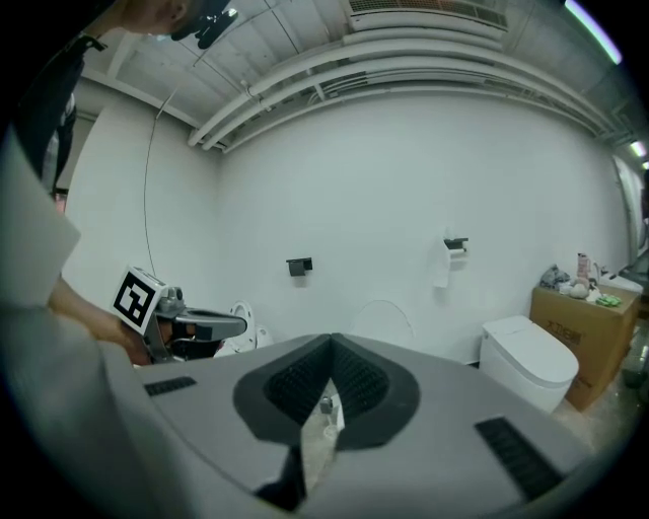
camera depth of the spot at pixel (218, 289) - 1.53 metres
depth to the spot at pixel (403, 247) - 1.01 metres
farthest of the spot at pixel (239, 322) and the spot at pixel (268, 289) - The spot at pixel (268, 289)
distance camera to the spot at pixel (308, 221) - 1.22 metres
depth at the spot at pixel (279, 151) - 1.31 metres
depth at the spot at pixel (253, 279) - 1.44 metres
